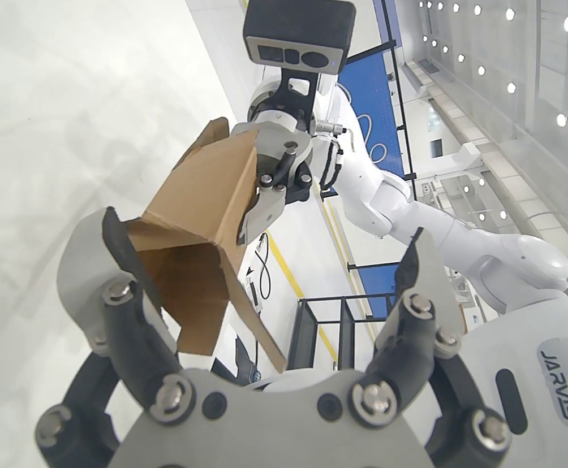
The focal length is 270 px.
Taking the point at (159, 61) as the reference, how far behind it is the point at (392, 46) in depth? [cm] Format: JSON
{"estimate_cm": 191.4}

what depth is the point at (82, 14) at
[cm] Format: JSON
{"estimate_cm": 28.9}

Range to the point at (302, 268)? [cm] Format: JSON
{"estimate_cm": 264.8}

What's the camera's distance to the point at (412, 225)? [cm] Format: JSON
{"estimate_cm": 51.1}

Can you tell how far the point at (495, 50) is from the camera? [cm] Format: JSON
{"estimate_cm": 430.7}

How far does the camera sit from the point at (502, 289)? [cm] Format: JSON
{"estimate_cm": 47.2}

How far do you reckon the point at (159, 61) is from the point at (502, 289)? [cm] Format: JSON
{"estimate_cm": 69.7}

